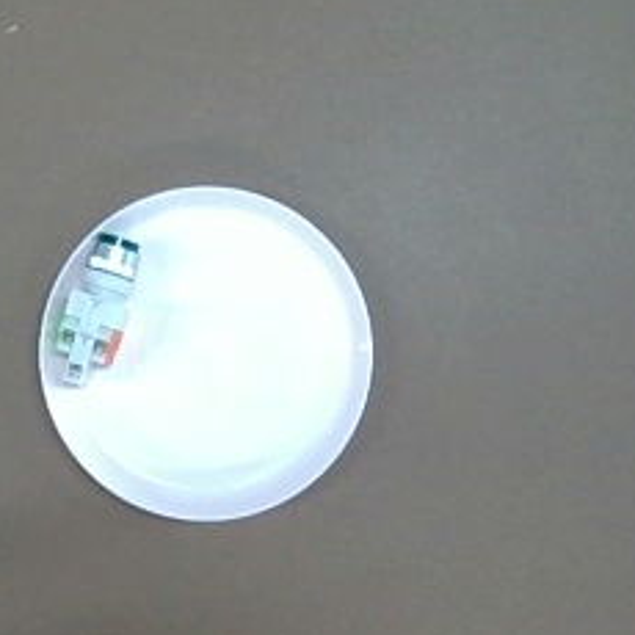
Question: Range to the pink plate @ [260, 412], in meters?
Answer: That's 0.608 m.

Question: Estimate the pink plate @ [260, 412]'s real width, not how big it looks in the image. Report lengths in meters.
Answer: It measures about 0.184 m.

